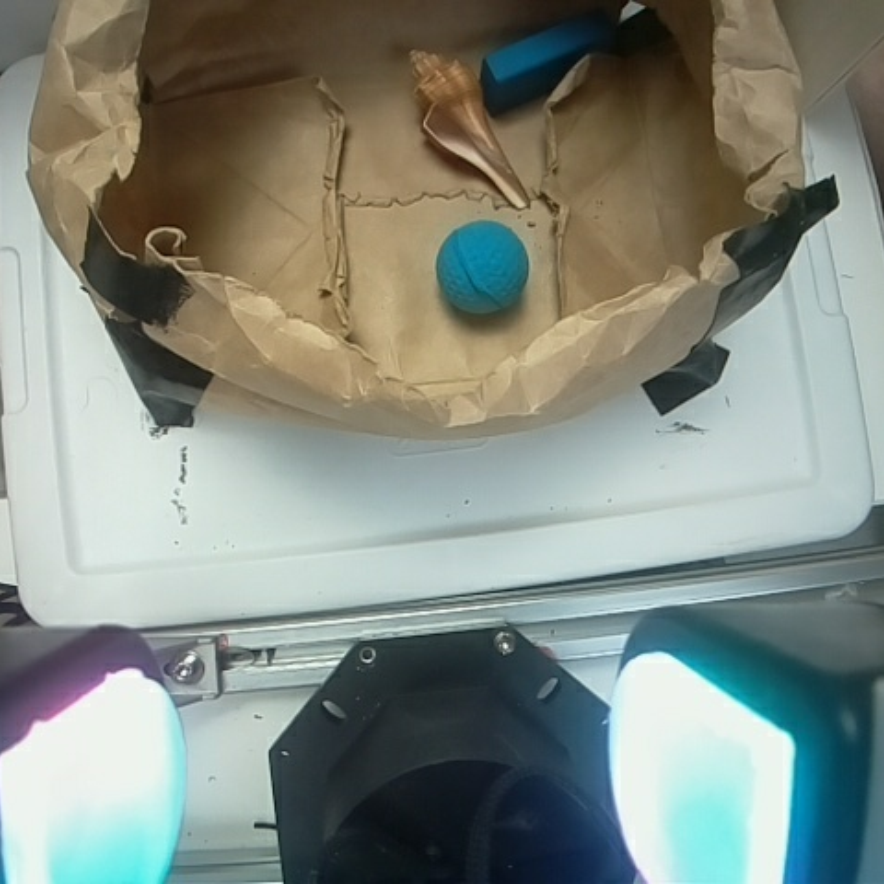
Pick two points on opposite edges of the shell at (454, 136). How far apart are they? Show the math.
True size ≈ 2.8 cm
Edge pixels: (433, 145), (491, 121)
Size in the image = √((491 − 433)² + (145 − 121)²) = 63 px
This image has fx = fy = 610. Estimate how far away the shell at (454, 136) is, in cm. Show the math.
Depth = focal length × true size ÷ size in the image = 610 × 2.8 ÷ 63 = 27.1 cm
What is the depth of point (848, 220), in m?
0.277
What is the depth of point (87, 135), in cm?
18.5
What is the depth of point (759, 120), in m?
0.185
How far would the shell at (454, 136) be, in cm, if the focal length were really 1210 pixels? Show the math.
Depth = focal length × true size ÷ size in the image = 1210 × 2.8 ÷ 63 = 53.8 cm
